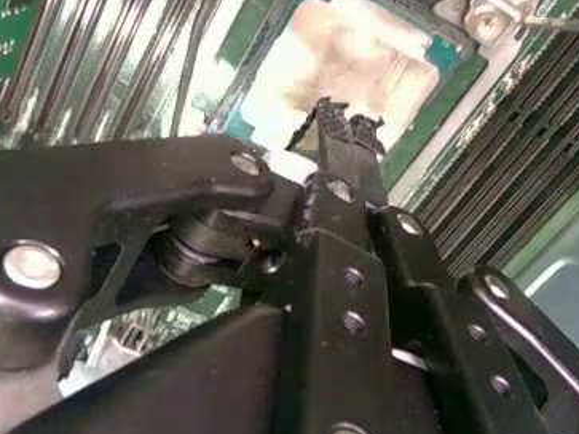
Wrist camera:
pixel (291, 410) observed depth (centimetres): 7
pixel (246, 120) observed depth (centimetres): 17
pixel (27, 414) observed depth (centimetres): 7
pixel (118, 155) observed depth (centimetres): 10
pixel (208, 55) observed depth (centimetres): 17
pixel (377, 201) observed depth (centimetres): 14
